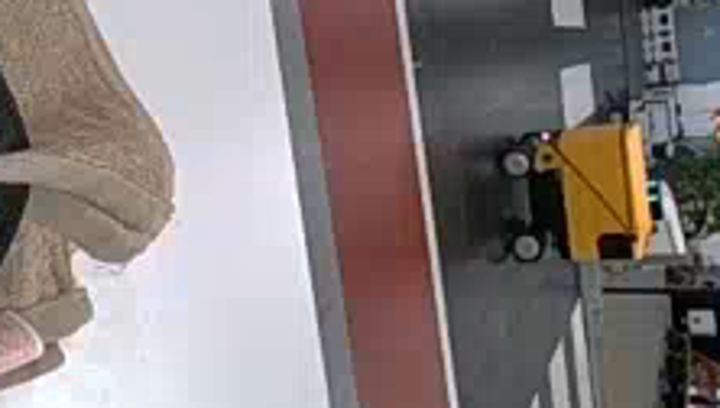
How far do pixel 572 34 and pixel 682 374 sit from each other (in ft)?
24.636

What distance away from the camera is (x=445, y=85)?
3557 mm

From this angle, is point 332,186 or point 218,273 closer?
point 218,273

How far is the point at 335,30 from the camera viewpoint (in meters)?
2.504

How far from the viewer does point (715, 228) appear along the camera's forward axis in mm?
8107

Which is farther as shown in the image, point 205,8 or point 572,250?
point 572,250

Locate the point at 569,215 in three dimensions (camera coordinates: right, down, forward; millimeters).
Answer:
(1134, 55, 4094)

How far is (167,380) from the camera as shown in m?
0.352

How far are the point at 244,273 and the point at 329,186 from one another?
6.526 ft

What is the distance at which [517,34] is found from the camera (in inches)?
197.26

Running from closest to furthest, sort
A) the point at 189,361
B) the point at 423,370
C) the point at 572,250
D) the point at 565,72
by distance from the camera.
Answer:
the point at 189,361
the point at 423,370
the point at 572,250
the point at 565,72

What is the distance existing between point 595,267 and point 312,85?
552.7 cm

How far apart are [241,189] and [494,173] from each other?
12.912 feet

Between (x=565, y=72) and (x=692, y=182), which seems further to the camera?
(x=692, y=182)

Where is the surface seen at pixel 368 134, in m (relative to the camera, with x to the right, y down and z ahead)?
(0.021, -0.268, 2.707)

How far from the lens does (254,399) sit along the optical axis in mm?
419

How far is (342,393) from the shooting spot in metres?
2.379

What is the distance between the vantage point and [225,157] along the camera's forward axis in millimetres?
403

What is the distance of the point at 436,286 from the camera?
10.648 ft

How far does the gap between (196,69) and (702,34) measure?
14.795 meters

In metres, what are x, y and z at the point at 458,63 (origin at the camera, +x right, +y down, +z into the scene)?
(0.508, -0.751, 3.796)

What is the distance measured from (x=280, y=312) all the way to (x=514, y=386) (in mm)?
4024

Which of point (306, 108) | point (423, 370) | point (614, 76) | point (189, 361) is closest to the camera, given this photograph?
point (189, 361)
